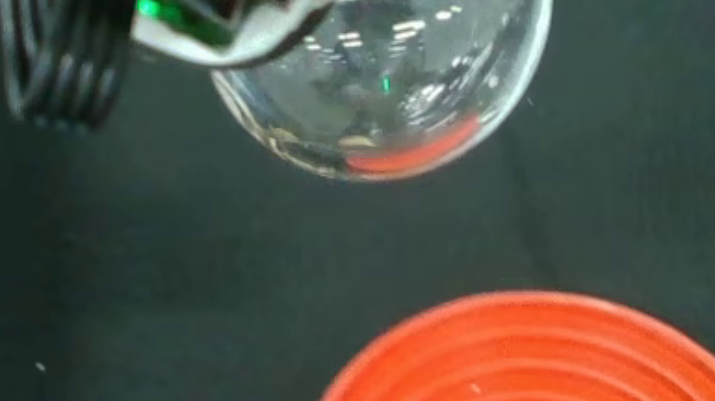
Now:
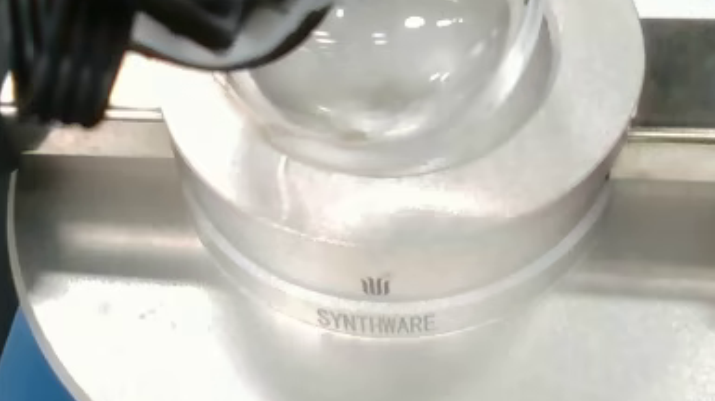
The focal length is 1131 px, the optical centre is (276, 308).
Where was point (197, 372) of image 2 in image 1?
out of view
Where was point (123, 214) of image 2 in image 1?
out of view
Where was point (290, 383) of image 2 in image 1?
out of view
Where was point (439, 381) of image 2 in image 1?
out of view
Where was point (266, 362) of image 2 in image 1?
out of view
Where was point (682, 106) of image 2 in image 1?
out of view
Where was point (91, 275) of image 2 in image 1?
out of view
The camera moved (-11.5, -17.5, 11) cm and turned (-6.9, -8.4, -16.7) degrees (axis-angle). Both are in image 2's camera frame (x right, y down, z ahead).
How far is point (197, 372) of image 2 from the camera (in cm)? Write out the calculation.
Match in image 1: out of view, so can't triangulate
Depth ≈ 19.4 cm
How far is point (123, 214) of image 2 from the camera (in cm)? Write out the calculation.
Match in image 1: out of view, so can't triangulate
Depth ≈ 21.1 cm
